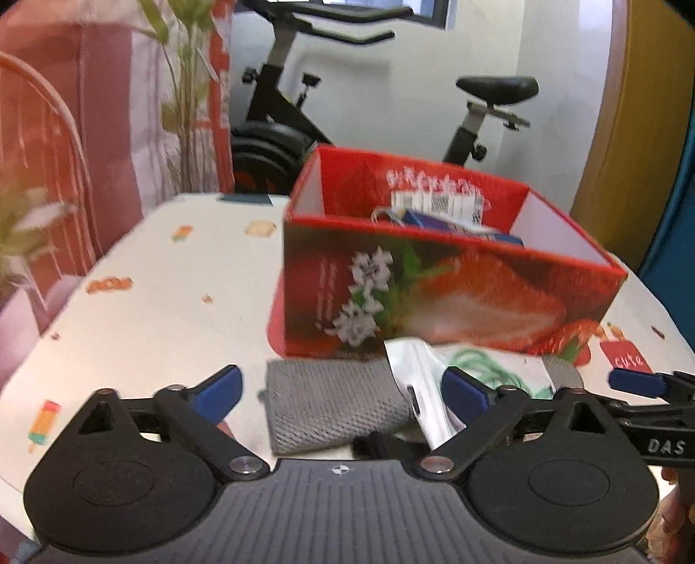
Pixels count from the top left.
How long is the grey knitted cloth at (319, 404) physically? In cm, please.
9.5
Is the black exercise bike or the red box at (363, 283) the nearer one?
red box
